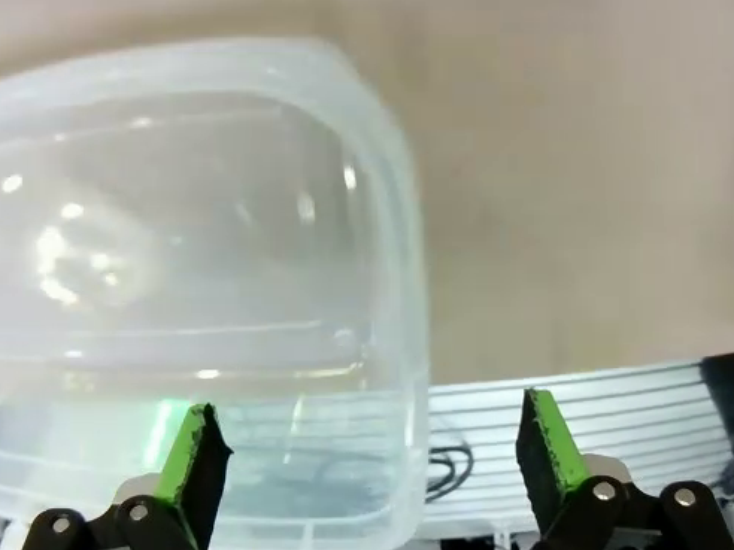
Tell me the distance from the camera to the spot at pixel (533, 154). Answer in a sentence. The spot at pixel (533, 154) sits 207 mm from the camera.
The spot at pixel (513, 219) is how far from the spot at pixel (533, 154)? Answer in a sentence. Taking depth into account, the spot at pixel (533, 154) and the spot at pixel (513, 219) are 31 mm apart.
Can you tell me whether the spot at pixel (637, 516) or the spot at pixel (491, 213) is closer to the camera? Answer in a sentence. Looking at the spot at pixel (637, 516) and the spot at pixel (491, 213), what sits nearer the lens is the spot at pixel (637, 516).
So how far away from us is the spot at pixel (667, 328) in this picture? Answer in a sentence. The distance between the lens and the spot at pixel (667, 328) is 254 mm.
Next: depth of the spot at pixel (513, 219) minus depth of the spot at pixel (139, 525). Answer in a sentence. The additional distance from the camera to the spot at pixel (513, 219), beyond the spot at pixel (139, 525), is 138 mm.
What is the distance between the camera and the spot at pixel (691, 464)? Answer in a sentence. The picture puts the spot at pixel (691, 464) at a depth of 546 mm.
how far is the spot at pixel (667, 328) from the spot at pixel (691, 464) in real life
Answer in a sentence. The actual distance between the spot at pixel (691, 464) and the spot at pixel (667, 328) is close to 425 mm.
